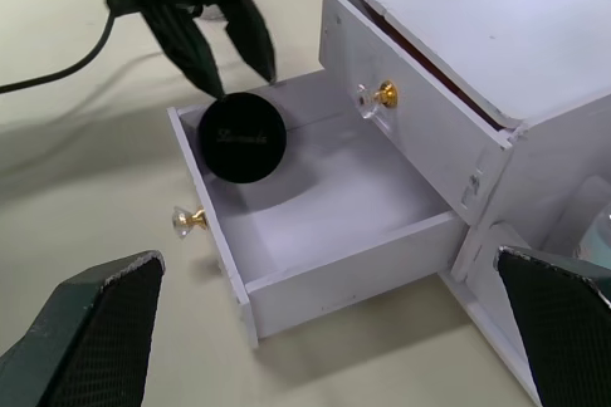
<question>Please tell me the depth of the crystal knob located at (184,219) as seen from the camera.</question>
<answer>10.7 inches.</answer>
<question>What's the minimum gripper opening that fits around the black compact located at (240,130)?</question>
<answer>2.0 inches.</answer>
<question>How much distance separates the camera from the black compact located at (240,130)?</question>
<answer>11.3 inches.</answer>
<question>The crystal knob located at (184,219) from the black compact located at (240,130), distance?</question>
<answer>2.4 inches.</answer>
